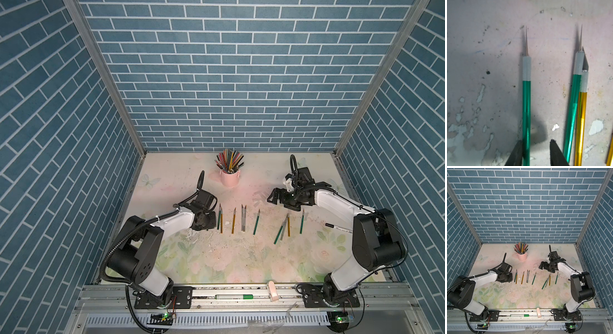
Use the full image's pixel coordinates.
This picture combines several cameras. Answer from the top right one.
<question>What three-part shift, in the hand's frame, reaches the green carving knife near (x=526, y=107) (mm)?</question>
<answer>The end effector reaches the green carving knife near (x=526, y=107) with its fingertips after moving 10 millimetres to the left, 33 millimetres up and 9 millimetres forward.</answer>
